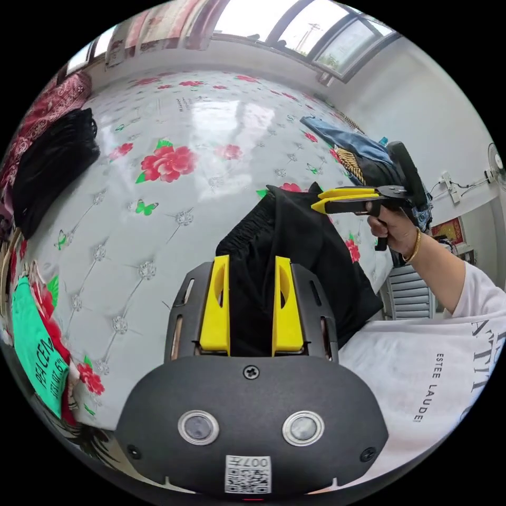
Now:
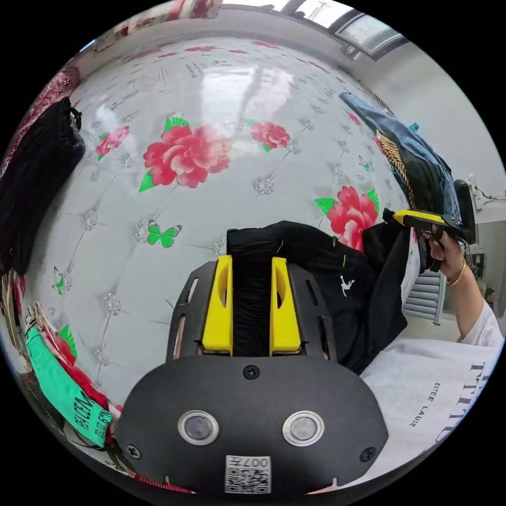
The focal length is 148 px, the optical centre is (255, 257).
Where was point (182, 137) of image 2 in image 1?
[168, 153]
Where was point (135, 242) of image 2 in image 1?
[127, 212]
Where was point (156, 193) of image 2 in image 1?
[146, 184]
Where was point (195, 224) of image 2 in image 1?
[167, 202]
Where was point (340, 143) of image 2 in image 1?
[288, 155]
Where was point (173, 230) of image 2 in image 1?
[153, 205]
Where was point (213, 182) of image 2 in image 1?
[183, 179]
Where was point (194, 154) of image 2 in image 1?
[173, 163]
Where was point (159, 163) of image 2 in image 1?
[151, 167]
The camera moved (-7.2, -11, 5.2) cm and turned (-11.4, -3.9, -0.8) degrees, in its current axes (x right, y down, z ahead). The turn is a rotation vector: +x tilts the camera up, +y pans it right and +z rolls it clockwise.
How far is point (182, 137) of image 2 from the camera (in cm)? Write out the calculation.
Same point in image 1: (168, 153)
Lens distortion: too large to triangulate
Estimated depth ≈ 16.8 cm
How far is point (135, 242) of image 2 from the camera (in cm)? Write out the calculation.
Same point in image 1: (127, 212)
Lens distortion: too large to triangulate
Estimated depth ≈ 15.0 cm
